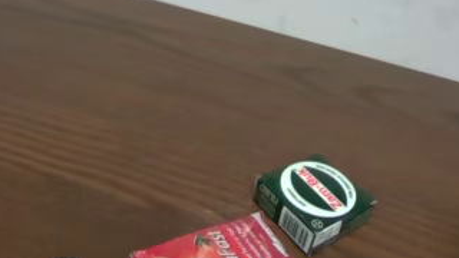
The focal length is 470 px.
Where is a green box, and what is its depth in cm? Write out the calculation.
Pixel: (311, 199)
Edge pixels: (283, 168), (346, 233)
Apparent size = sqrt((346 - 283)^2 + (233 - 168)^2) = 91 px
True size ≈ 6.4 cm
Distance from the camera = focal length * true size / apparent size = 470 * 6.4 / 91 = 33.1 cm
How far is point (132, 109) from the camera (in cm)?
40.1
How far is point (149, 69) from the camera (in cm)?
46.4
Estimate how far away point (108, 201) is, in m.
0.31
